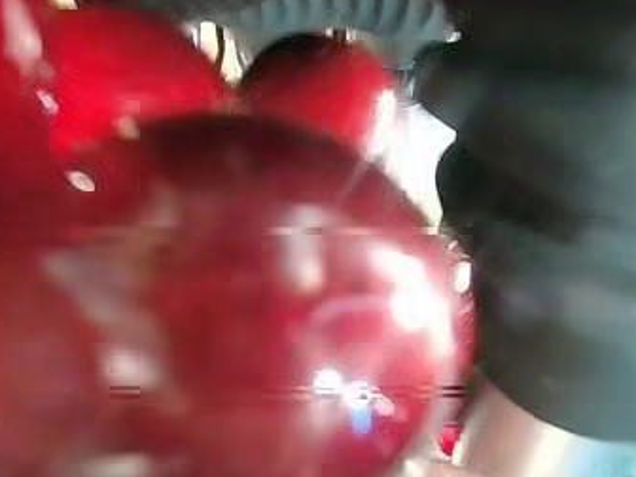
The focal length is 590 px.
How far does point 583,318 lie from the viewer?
0.065m

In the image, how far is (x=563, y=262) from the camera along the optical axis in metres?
0.063

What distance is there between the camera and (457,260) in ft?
0.224

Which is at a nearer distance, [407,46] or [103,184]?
[103,184]

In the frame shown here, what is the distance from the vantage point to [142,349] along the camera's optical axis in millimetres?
51

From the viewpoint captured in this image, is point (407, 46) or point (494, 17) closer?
point (494, 17)

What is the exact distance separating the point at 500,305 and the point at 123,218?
0.044m

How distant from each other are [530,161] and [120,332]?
0.137 ft

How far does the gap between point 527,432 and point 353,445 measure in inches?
1.20

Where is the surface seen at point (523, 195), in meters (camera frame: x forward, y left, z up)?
(0.062, -0.021, 0.004)

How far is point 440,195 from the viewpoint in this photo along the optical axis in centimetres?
7.2

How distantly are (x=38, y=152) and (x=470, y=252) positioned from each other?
4.5 cm

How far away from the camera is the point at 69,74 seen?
0.064 meters

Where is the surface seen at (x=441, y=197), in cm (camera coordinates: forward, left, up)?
(7.1, -1.4, 0.4)

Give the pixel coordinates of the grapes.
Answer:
[209, 351]

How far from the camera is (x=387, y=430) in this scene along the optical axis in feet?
0.192

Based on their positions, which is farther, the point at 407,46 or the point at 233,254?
the point at 407,46

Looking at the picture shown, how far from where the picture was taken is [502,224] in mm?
65
